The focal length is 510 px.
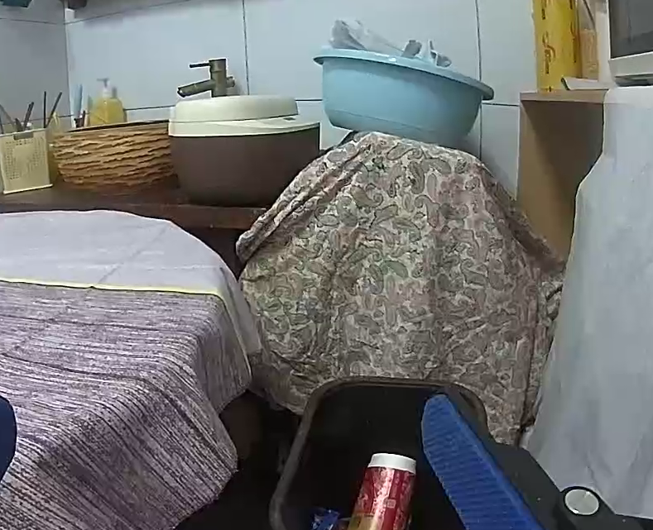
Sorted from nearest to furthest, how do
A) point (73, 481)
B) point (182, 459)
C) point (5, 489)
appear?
1. point (5, 489)
2. point (73, 481)
3. point (182, 459)

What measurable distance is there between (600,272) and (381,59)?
502 millimetres

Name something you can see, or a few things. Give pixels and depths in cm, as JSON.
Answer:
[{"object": "red can", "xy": [381, 506], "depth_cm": 57.1}, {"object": "blue basin", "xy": [401, 93], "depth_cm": 81.1}, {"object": "sink counter", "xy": [120, 196], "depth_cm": 96.5}, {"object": "purple striped cloth", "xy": [21, 345], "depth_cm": 35.9}]

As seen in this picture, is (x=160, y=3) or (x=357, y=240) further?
(x=160, y=3)

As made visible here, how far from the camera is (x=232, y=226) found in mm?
853

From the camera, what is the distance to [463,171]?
77.8 cm

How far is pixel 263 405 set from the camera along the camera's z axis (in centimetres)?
99.8

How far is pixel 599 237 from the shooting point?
0.470 m

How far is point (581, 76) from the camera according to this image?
35.18 inches

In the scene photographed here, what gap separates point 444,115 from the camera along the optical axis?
2.747 ft

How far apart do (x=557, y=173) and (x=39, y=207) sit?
1178 millimetres

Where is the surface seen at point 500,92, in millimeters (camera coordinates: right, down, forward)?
(435, -404, 1135)

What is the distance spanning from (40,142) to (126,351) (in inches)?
39.04

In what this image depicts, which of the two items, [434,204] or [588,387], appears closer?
[588,387]

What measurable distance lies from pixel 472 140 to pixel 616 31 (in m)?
0.530

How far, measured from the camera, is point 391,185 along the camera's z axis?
0.793 metres

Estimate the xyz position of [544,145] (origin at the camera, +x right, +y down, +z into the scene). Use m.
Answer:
(0.534, -0.273, 1.122)

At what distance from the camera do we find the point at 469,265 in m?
0.804
